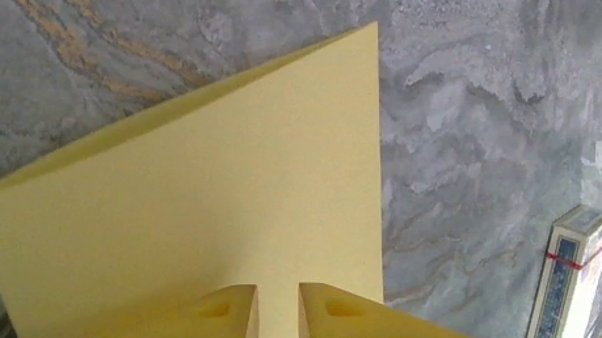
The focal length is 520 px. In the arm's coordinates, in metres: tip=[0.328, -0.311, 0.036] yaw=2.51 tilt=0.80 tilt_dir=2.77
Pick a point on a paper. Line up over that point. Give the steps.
Paper: at (210, 184)
Going straight down, the gripper lands at: (214, 274)
Error right in the picture ≈ 0.000 m
Error up in the picture ≈ 0.021 m
Picture right, in the arm's axes = (cos(yaw), sin(yaw)) = (cos(2.51), sin(2.51)) = (-0.807, 0.590)
Picture up, in the arm's axes = (-sin(yaw), cos(yaw)) = (-0.590, -0.807)
Move = error right × picture right + error up × picture up = 0.000 × (-0.807, 0.590) + 0.021 × (-0.590, -0.807) = (-0.012, -0.017) m
Goal = tip + move = (0.328, -0.311) + (-0.012, -0.017) = (0.316, -0.328) m
Length of the move = √((-0.012)² + (-0.017)²) = 0.021 m
Lined up before the move (within 0.02 m)? 0.021 ≥ 0.02, so no
